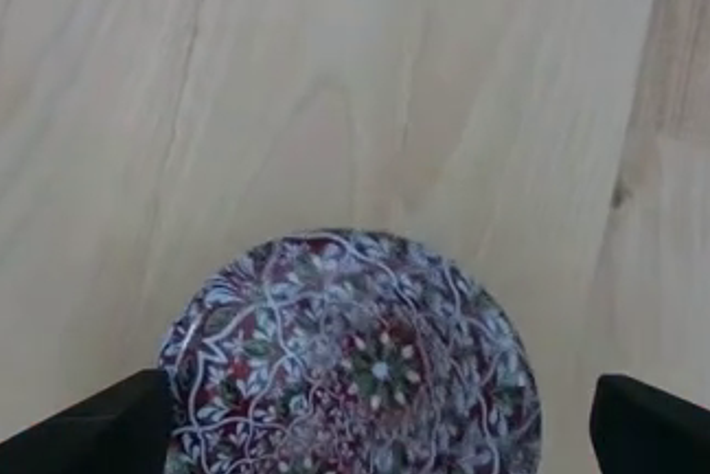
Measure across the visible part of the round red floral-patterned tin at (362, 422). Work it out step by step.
Real span ≈ 5.5 cm
Edges: (174, 430), (540, 416)
Span in pixels = √((540 - 174)² + (430 - 416)²) = 366 px
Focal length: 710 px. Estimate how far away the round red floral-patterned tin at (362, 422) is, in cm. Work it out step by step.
Depth = focal length × real span / span in pixels = 710 × 5.5 / 366 = 10.7 cm
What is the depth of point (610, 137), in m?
0.150
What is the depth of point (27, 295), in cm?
14.5
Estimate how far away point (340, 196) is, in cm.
14.7
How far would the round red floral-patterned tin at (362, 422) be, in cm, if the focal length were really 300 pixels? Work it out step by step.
Depth = focal length × real span / span in pixels = 300 × 5.5 / 366 = 4.5 cm
